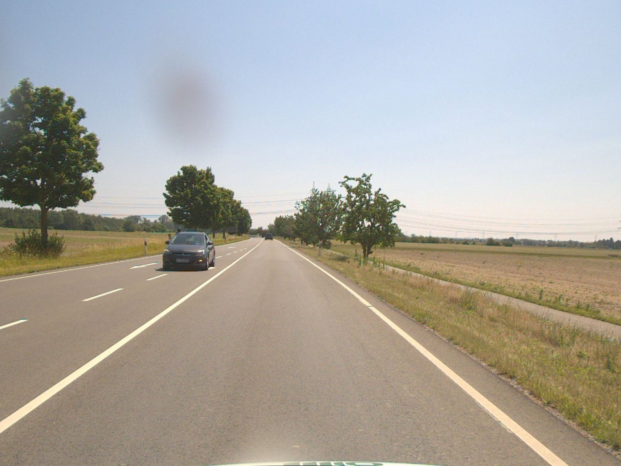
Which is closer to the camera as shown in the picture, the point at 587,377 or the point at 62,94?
the point at 587,377

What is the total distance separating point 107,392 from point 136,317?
17.5 ft

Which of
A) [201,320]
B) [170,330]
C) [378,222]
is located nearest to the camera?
[170,330]

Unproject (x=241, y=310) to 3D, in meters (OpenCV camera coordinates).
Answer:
(-1.38, 1.47, 12.53)

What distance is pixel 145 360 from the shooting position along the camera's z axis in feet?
24.4

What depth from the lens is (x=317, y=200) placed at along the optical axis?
236ft

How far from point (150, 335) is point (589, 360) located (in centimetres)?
611

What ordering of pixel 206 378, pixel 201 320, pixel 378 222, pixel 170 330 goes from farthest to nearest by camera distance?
pixel 378 222 → pixel 201 320 → pixel 170 330 → pixel 206 378

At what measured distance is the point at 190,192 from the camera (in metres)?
76.9

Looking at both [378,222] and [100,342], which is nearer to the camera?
[100,342]

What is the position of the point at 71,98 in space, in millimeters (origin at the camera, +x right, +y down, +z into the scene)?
(-12683, -6837, 33093)

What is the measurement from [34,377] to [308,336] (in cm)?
419

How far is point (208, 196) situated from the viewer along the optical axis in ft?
253

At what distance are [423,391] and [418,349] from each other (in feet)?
7.70

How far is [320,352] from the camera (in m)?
8.21

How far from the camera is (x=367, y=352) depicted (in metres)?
8.24

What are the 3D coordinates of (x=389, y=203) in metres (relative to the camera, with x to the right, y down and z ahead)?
(5.09, -1.82, 40.35)

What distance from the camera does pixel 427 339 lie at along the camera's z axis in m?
9.29

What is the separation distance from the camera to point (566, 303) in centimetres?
2883

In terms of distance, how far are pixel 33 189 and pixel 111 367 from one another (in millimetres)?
25921

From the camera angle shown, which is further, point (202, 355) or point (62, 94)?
point (62, 94)

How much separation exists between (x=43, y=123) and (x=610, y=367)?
29.5 metres

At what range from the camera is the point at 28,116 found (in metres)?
30.9
